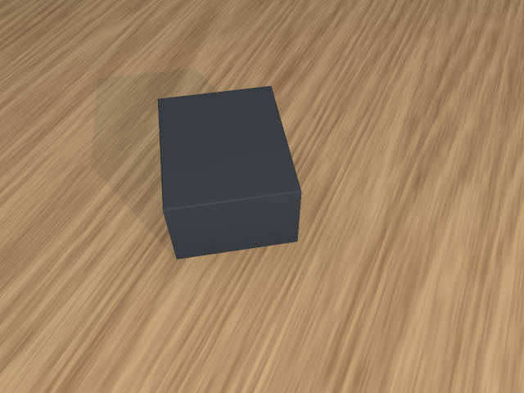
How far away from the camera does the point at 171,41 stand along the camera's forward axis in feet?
1.331

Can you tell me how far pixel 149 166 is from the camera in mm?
315

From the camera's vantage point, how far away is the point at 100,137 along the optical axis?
33.3 cm

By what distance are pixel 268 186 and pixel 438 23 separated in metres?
0.274

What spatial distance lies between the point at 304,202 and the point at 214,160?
6.9cm

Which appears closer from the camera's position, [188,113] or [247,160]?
[247,160]

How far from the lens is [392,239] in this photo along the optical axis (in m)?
0.276

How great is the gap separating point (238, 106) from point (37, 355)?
17.0cm

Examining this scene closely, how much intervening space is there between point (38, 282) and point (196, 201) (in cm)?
10.3

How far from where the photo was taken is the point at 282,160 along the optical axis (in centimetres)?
25.4

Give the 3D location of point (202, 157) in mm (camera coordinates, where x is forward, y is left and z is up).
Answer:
(255, 32, 21)

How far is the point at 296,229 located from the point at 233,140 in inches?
2.38

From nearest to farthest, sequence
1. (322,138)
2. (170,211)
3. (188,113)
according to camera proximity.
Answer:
1. (170,211)
2. (188,113)
3. (322,138)

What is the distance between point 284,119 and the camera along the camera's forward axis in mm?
342

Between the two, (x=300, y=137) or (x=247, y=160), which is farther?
(x=300, y=137)

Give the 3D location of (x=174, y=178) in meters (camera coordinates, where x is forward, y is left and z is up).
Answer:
(0.246, 0.045, 0.009)

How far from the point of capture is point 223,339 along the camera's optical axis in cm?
24.0

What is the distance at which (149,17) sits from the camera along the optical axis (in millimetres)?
430

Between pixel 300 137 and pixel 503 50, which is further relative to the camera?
pixel 503 50

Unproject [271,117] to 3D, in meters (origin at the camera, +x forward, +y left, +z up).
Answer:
(0.275, -0.005, 0.045)

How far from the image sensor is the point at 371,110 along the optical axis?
34.7 cm

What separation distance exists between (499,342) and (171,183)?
0.597 feet

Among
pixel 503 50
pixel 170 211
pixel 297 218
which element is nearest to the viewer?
pixel 170 211
